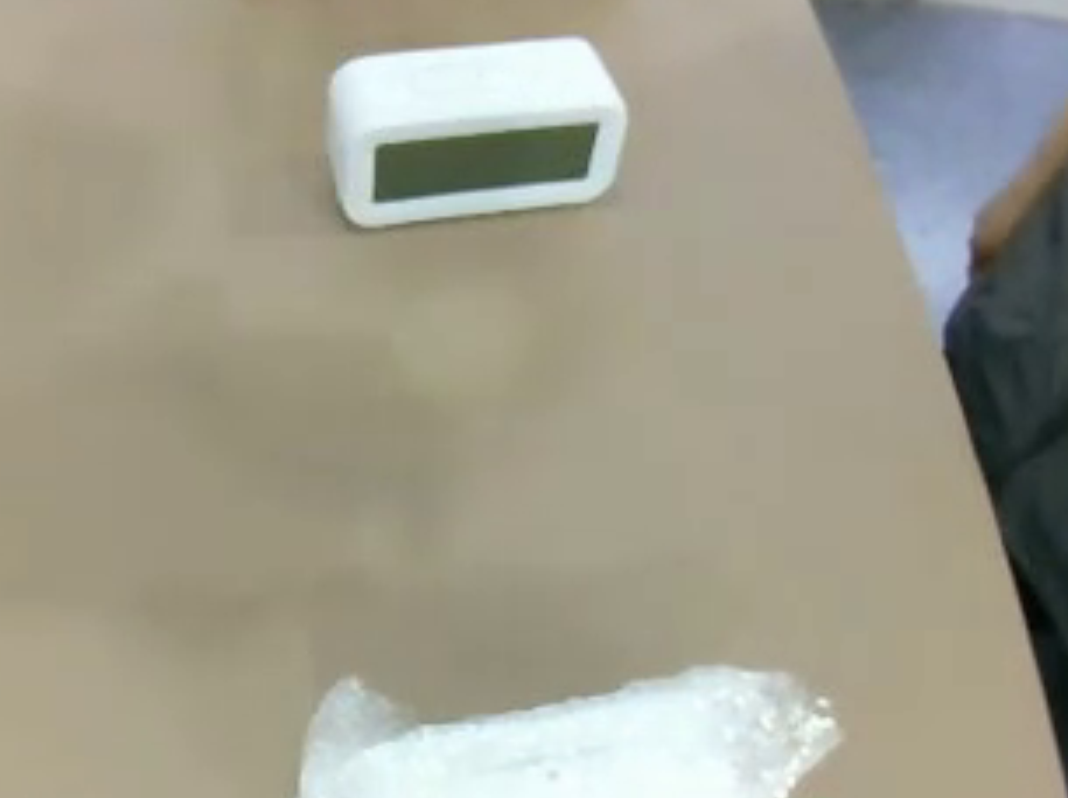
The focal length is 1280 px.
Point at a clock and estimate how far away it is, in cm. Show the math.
Position in the image: (512, 127)
Opposite edges: (329, 145), (625, 117)
Apparent size = sqrt((625 - 329)**2 + (145 - 117)**2) = 297 px
Physical size ~ 14.0 cm
Distance from the camera = focal length * physical size / apparent size = 1280 * 14.0 / 297 = 60.3 cm
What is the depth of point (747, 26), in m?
0.71
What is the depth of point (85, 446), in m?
0.55
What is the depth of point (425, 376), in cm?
57.4
